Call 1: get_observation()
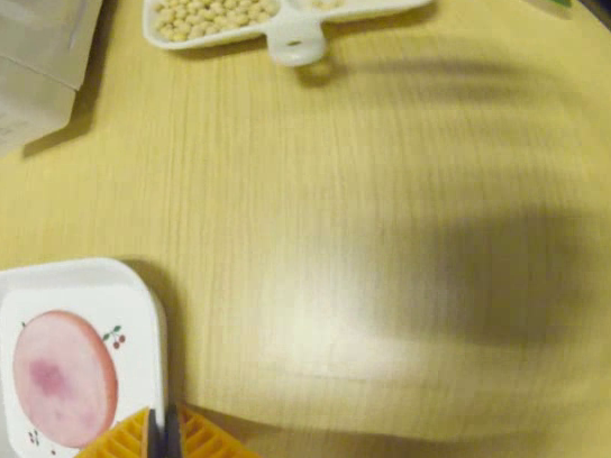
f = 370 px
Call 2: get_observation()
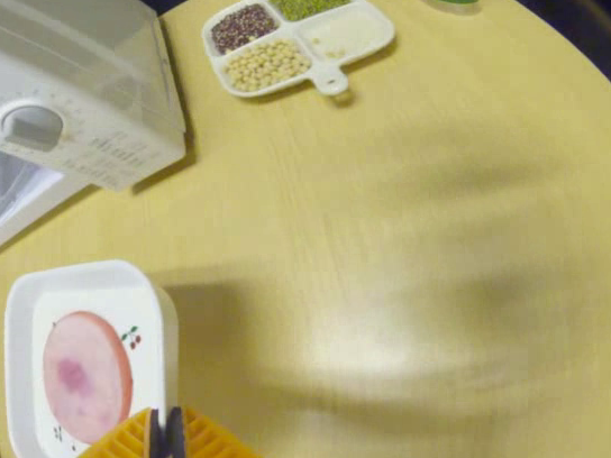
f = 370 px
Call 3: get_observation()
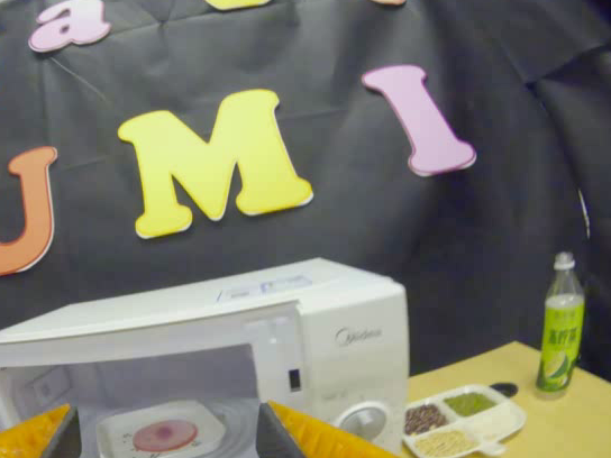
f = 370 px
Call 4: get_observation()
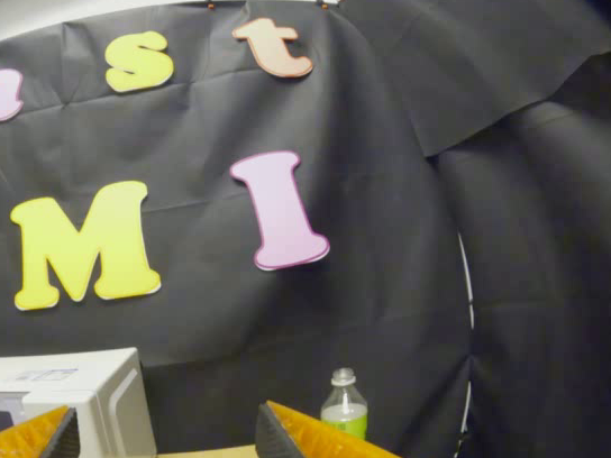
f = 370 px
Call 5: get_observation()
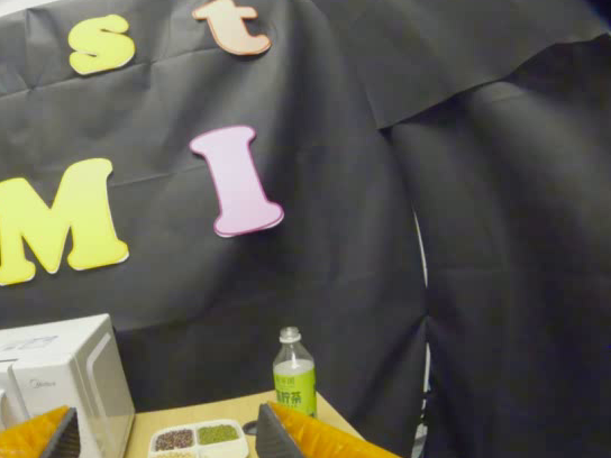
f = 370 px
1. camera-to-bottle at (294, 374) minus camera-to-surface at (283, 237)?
Approx. -0.389 m
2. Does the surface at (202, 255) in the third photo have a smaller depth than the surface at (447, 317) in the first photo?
No
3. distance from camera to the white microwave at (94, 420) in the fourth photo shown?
Approx. 0.278 m
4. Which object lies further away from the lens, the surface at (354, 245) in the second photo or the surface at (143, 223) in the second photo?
The surface at (143, 223) in the second photo
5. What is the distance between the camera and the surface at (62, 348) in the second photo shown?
Approx. 0.163 m
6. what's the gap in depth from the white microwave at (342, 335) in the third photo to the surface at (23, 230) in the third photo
Approx. 0.360 m
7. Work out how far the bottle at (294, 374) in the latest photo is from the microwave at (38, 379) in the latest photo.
Approx. 0.360 m
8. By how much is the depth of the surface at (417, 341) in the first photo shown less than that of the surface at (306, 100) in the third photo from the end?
0.654 m
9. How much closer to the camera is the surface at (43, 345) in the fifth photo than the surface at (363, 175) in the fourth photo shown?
0.508 m
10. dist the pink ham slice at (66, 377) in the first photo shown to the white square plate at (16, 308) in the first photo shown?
Approx. 0.069 m
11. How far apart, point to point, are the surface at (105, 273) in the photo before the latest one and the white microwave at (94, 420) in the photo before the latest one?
Approx. 0.521 m
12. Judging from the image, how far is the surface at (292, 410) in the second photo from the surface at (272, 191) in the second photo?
Approx. 0.170 m
